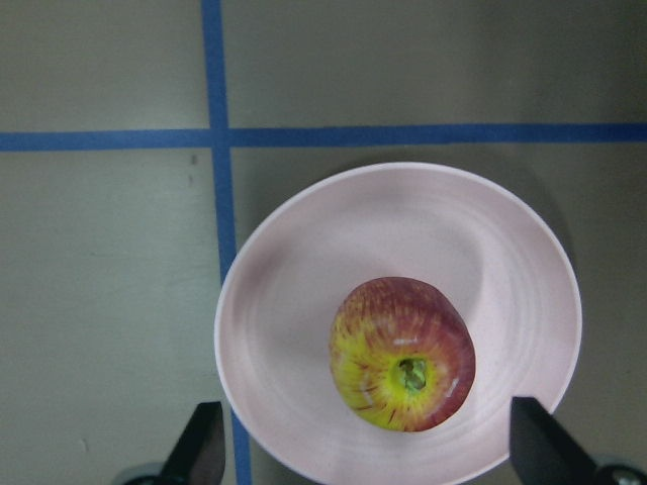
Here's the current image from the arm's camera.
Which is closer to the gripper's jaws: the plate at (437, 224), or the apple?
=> the apple
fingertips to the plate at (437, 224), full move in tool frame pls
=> 4.9 cm to the right; 5.8 cm up; 10.3 cm forward
